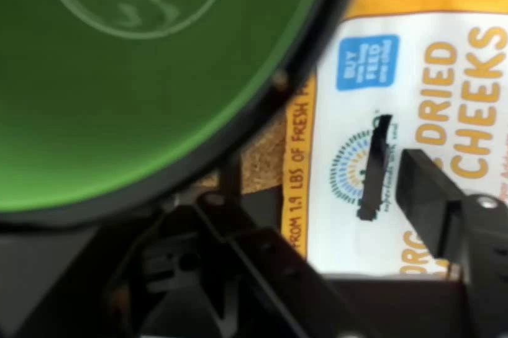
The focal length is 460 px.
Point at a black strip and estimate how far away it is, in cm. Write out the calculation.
Location: (374, 175)
Edge pixels: (366, 220), (387, 114)
Span in pixels = sqrt((387 - 366)**2 + (220 - 114)**2) = 108 px
Actual span ~ 4.2 cm
Depth = focal length * actual span / span in pixels = 460 * 4.2 / 108 = 17.9 cm
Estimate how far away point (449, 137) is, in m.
0.17
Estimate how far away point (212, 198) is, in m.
0.12
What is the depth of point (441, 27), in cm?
15.9
